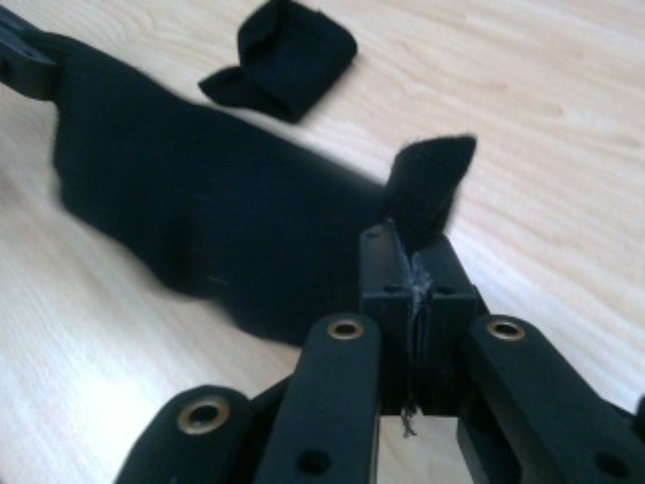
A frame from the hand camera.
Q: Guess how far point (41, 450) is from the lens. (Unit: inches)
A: 8.0
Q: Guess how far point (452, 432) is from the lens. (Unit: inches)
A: 7.1
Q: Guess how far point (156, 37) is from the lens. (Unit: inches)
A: 15.4
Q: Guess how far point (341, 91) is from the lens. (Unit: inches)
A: 12.4
